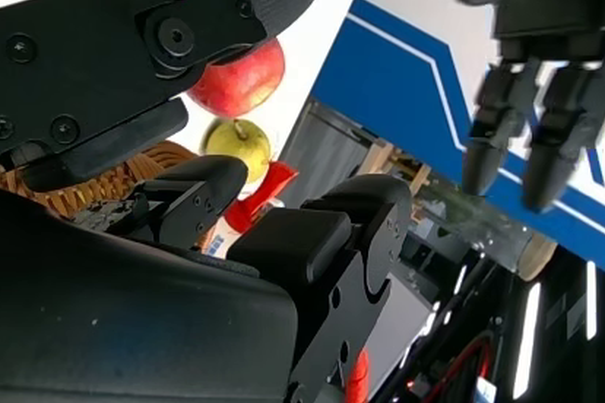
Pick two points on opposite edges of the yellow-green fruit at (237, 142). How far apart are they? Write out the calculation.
Physical size ≈ 6.2 cm
Edges: (216, 127), (268, 165)
Apparent size = √((268 − 216)² + (165 − 127)²) = 64 px
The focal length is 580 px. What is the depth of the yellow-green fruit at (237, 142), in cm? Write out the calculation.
Distance = focal length × physical size ÷ apparent size = 580 × 6.2 ÷ 64 = 56.2 cm
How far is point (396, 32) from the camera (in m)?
1.076
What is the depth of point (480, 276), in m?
4.249
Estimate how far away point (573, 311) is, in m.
3.590
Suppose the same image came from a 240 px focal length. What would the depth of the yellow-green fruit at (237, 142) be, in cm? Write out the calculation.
Distance = focal length × physical size ÷ apparent size = 240 × 6.2 ÷ 64 = 23.2 cm
